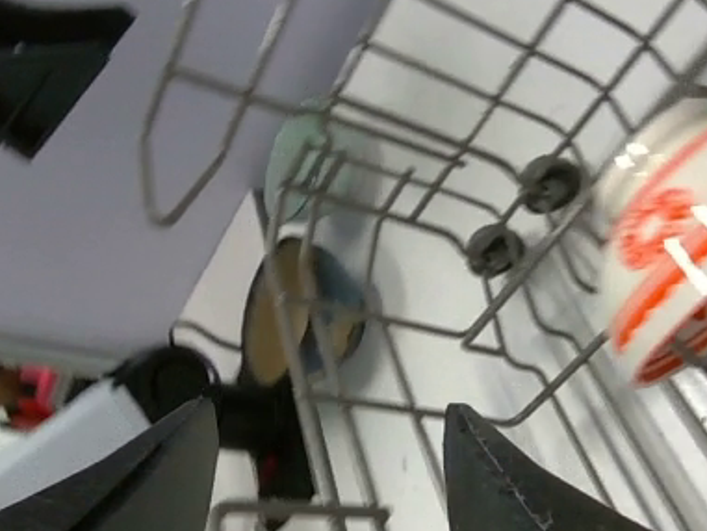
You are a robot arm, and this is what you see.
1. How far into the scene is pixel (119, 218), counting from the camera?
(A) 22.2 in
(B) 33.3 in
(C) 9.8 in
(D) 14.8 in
(B)
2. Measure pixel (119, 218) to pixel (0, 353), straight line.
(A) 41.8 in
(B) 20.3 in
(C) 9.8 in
(C)
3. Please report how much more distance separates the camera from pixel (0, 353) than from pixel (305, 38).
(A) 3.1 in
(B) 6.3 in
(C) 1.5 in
(B)
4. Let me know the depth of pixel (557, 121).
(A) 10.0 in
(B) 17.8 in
(B)
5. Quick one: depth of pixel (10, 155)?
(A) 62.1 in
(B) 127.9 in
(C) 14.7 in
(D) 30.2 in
(D)
